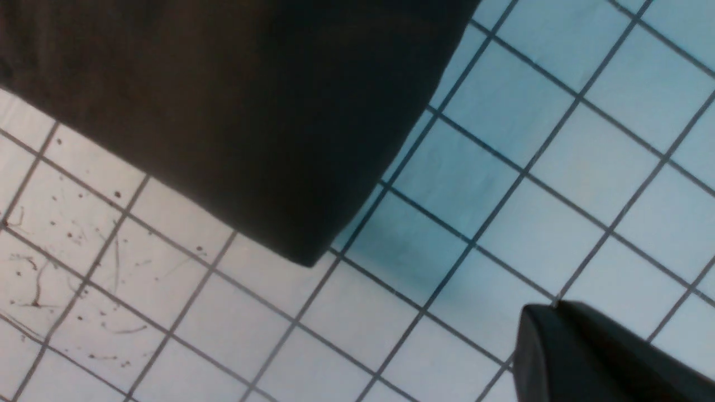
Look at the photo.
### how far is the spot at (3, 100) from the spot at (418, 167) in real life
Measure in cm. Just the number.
19.3

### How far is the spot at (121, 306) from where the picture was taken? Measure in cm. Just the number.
24.7

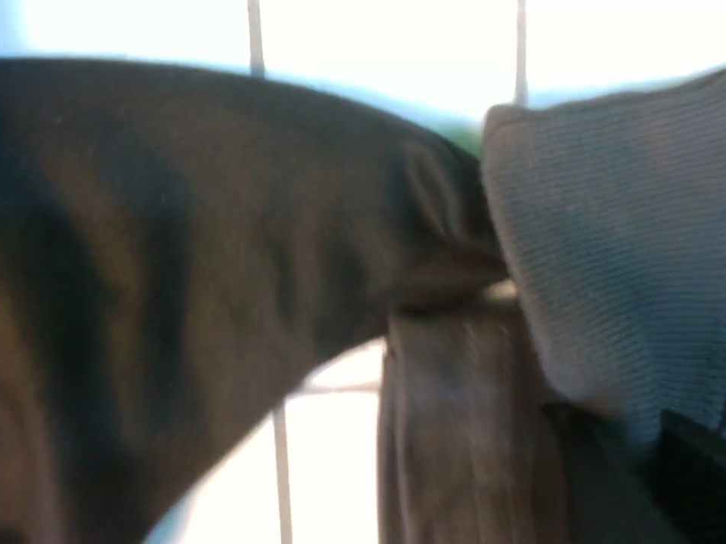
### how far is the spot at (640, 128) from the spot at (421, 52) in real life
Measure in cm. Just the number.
4.1

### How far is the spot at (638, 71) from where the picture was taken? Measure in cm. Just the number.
12.4

